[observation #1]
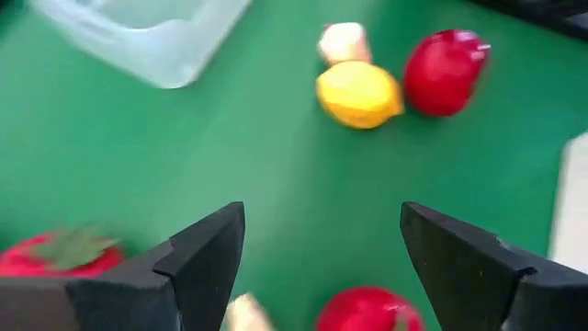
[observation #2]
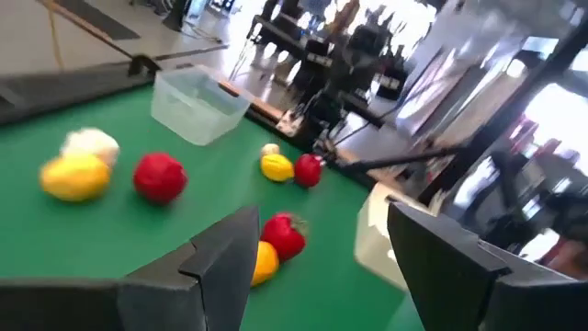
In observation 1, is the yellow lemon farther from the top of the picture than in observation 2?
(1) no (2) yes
(1) no
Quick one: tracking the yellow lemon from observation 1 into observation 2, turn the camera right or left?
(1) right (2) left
(2) left
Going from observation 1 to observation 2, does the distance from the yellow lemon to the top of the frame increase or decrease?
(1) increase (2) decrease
(1) increase
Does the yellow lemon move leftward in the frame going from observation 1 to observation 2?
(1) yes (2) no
(1) yes
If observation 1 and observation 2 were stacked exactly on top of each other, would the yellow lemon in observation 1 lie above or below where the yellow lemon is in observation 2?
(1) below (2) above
(2) above
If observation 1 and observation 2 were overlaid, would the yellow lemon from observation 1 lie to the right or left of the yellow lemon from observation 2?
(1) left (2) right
(2) right
